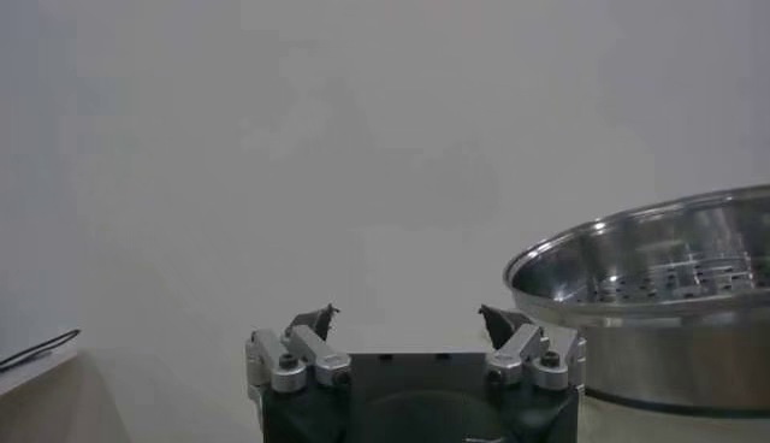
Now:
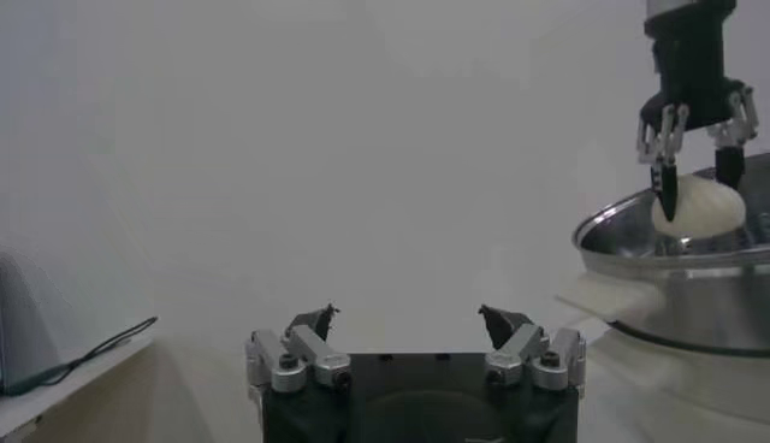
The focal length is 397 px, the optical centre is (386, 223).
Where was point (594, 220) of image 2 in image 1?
[529, 255]
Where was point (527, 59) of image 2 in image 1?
[484, 82]
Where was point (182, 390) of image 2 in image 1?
[107, 407]
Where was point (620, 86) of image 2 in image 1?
[574, 115]
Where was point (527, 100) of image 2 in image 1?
[482, 123]
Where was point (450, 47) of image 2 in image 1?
[407, 64]
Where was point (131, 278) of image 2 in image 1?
[57, 285]
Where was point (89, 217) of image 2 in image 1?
[12, 216]
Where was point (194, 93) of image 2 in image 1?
[137, 92]
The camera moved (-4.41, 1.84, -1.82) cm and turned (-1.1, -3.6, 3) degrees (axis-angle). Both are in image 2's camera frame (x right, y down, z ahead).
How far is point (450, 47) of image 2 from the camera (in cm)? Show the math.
Same point in image 1: (407, 64)
Lens distortion: small
Without the rotation = (407, 64) rotated by (1.1, 3.6, -3) degrees = (424, 53)
Disparity in x = 424 - 450 = -26 px
Pixels from centre = 424 - 386 = 38 px
Depth = (focal length * move right - pixels from centre * move ahead) / disparity = (397 * (-4.41) - 38 * (-1.82)) / (-26) = (-1750.77 - (-69.16)) / (-26) = -1681.61 / (-26) = 64.7 cm
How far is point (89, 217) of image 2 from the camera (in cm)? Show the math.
Same point in image 1: (12, 216)
Lens distortion: small
Without the rotation = (12, 216) rotated by (1.1, 3.6, -3) degrees = (56, 227)
Disparity in x = 56 - 89 = -33 px
Pixels from centre = 56 - 386 = -330 px
Depth = (focal length * move right - pixels from centre * move ahead) / disparity = (397 * (-4.41) - (-330) * (-1.82)) / (-33) = (-1750.77 - 600.6) / (-33) = -2351.37 / (-33) = 71.3 cm
